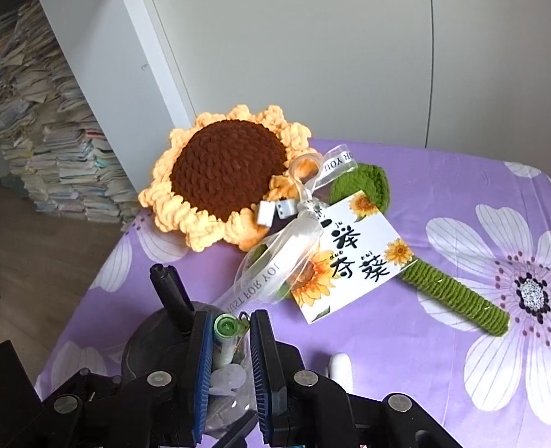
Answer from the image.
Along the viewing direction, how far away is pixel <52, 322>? 883 mm
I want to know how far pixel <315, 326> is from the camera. 254 mm
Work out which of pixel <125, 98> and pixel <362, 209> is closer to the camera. Pixel <362, 209>
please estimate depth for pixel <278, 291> 253 mm
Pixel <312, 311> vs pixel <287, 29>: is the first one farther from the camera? No
